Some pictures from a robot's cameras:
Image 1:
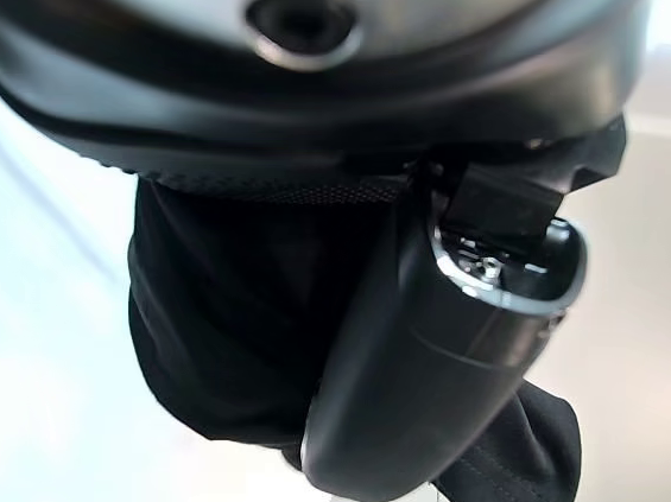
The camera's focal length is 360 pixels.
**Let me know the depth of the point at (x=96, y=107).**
~6.3 centimeters

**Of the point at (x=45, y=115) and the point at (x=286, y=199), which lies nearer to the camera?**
The point at (x=45, y=115)

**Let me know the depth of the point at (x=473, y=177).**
~6.9 centimeters

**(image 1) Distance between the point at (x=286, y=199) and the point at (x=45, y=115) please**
~4.7 centimeters

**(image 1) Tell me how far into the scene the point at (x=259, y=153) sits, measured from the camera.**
~7.2 centimeters

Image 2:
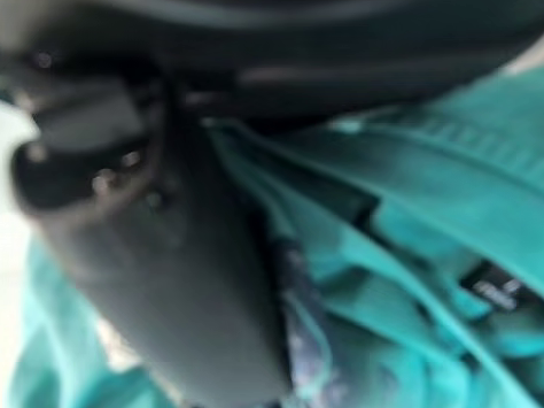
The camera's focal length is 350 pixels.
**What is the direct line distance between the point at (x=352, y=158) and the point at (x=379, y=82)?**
~2.0 centimeters

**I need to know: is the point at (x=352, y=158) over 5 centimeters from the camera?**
Yes

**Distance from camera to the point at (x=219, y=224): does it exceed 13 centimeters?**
No

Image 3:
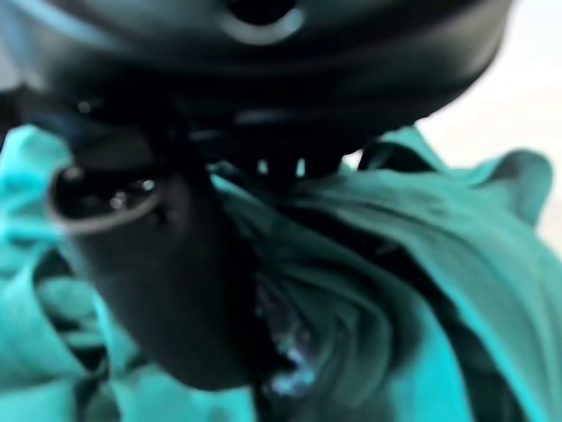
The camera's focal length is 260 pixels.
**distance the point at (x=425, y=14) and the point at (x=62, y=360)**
~13.8 centimeters

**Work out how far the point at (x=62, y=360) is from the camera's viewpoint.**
~8.3 centimeters

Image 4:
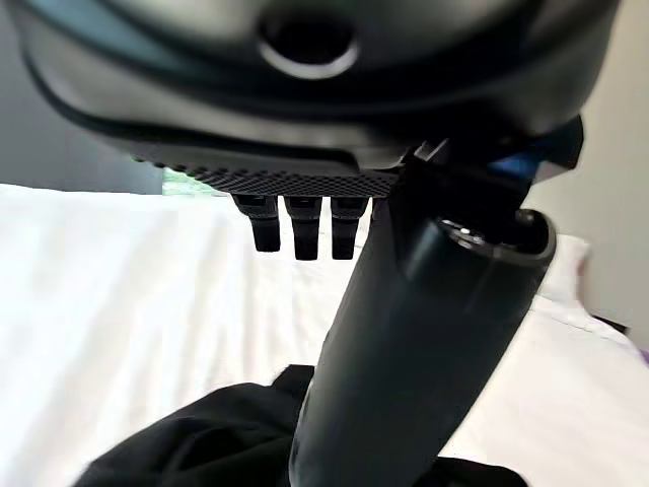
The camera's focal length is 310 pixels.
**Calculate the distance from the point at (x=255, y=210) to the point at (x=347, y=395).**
~8.8 centimeters

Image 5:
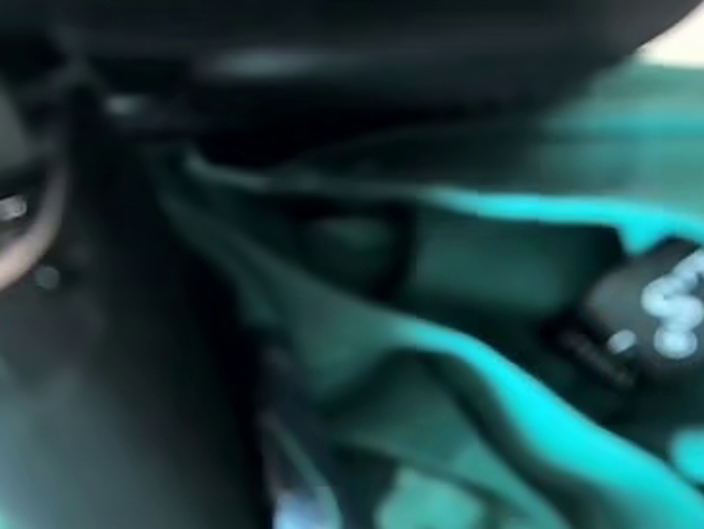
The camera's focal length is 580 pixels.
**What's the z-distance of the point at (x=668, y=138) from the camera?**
~8.0 centimeters

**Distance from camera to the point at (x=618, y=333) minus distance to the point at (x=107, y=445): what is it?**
~4.1 centimeters

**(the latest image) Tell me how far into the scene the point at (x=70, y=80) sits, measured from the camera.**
~5.8 centimeters

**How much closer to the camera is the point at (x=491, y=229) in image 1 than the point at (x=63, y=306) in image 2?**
4.5 centimeters

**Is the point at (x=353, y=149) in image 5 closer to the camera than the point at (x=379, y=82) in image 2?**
No

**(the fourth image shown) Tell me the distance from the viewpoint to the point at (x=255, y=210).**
~13.4 centimeters

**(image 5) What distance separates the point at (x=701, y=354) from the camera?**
~9.2 centimeters

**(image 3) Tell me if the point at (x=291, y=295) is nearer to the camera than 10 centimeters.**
Yes

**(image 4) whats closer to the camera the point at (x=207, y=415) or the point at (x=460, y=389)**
The point at (x=460, y=389)

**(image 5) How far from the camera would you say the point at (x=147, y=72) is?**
~5.9 centimeters

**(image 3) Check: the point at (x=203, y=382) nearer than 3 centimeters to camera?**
No

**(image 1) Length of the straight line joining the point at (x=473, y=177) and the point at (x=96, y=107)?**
~6.7 centimeters

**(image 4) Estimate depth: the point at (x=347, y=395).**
~7.6 centimeters

